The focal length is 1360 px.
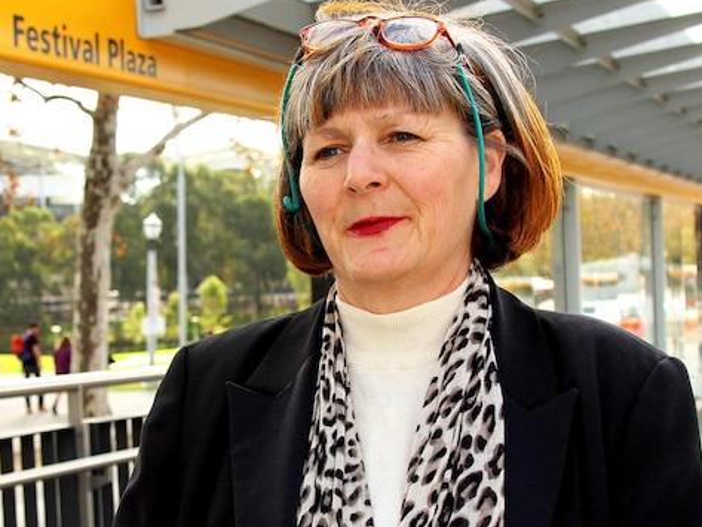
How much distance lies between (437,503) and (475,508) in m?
0.05

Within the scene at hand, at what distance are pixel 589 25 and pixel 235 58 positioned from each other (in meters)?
2.50

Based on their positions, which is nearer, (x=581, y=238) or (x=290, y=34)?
(x=290, y=34)

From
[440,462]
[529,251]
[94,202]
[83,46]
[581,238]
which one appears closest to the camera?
[440,462]

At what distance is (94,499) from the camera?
506 centimetres

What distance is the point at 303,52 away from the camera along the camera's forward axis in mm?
1890

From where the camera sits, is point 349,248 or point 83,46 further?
point 83,46

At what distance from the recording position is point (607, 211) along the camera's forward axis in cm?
1249

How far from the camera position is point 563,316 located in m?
1.87

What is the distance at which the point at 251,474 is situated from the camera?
1.79 metres

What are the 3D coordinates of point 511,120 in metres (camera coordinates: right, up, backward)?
(0.22, 0.19, -1.88)

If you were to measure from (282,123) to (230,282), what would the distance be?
187ft

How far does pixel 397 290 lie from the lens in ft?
6.05

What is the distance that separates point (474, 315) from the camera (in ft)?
6.05

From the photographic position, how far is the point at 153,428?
6.11 feet

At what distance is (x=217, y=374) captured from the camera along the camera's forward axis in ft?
6.26

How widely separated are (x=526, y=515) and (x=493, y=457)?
0.31 feet

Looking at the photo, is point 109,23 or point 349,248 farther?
point 109,23

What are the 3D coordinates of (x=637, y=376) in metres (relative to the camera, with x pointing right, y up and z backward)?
(0.36, -0.14, -1.73)

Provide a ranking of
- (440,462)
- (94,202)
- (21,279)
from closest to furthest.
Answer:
(440,462) < (94,202) < (21,279)

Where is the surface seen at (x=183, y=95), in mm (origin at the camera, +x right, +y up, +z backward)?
(-745, 744, -6026)

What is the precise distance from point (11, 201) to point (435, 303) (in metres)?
19.5

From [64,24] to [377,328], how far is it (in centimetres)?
368
